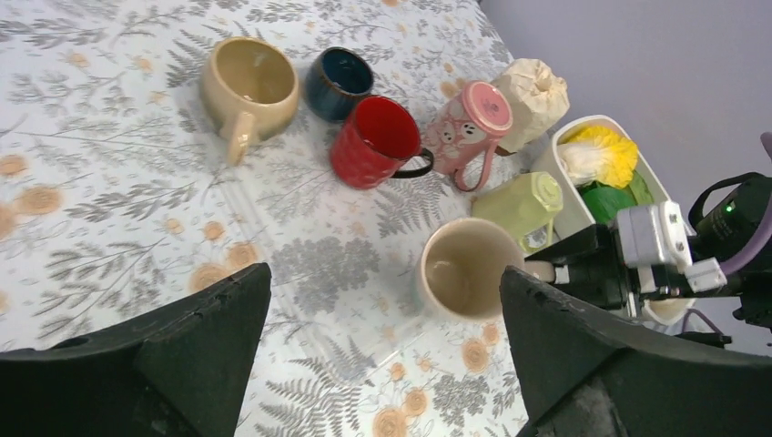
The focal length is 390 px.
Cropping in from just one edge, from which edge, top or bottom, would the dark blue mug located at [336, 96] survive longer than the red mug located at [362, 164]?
Bottom

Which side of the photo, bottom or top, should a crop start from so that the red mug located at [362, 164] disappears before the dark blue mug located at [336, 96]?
Bottom

